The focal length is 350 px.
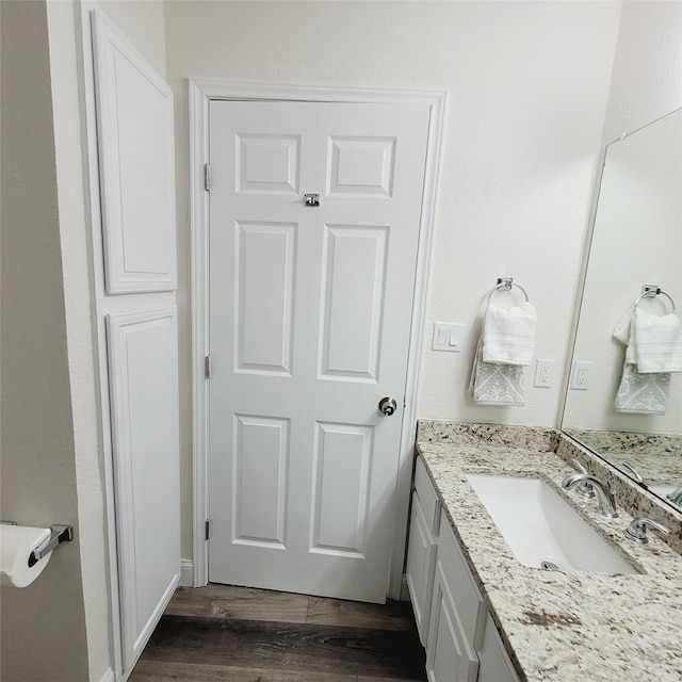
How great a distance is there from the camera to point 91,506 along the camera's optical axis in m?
1.01

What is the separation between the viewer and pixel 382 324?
141cm

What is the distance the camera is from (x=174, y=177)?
4.41 feet

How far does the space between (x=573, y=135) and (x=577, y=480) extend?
122 centimetres

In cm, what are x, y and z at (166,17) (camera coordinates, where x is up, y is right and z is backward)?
(118, -64, -128)

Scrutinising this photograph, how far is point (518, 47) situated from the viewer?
49.2 inches

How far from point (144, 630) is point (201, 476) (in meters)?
0.55

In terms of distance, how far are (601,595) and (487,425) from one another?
2.48 feet

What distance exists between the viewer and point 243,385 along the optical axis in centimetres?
148

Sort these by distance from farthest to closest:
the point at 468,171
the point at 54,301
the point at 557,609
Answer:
the point at 468,171, the point at 54,301, the point at 557,609

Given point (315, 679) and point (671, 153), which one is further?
point (315, 679)

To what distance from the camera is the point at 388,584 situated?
5.24ft

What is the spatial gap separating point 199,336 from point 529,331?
131 cm

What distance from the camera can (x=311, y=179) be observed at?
133 centimetres

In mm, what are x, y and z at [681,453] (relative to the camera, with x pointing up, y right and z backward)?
(-307, 929, -950)

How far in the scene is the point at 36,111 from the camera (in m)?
0.81

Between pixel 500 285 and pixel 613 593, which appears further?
pixel 500 285

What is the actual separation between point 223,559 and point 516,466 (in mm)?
1365

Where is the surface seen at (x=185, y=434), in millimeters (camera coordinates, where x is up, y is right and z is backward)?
(-407, -676, -1519)

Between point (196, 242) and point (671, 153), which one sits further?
point (196, 242)

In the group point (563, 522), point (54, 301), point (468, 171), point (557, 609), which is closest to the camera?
point (557, 609)

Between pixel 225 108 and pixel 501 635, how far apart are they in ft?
5.70

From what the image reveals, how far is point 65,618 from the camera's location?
1.02m
